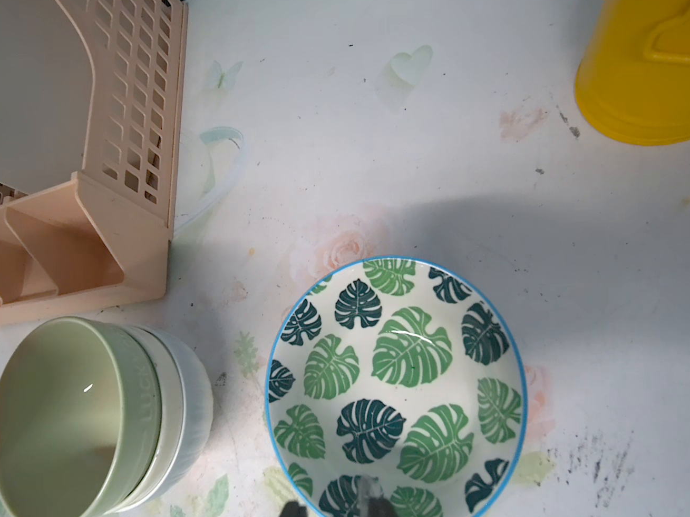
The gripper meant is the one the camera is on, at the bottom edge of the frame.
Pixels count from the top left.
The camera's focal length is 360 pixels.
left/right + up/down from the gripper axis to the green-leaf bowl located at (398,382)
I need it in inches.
Aligning the claw with the green-leaf bowl located at (398,382) in the gripper's frame takes 1.6 inches to the right and 1.8 inches down.
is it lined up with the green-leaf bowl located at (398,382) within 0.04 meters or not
no
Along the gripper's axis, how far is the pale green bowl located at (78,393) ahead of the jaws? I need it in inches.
Roughly 5.6 inches ahead of the tips.
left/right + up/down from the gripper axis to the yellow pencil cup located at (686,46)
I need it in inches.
You'd move 6.6 inches to the right and 4.6 inches up.
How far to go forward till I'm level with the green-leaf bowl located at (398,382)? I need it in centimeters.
About 11.3 centimeters.
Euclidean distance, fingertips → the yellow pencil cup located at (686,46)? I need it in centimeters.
approx 24.7 centimeters
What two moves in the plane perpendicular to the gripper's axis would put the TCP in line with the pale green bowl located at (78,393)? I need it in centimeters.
Aligning the claw with the pale green bowl located at (78,393) in the gripper frame takes 18.3 centimeters to the left and 7.7 centimeters down.
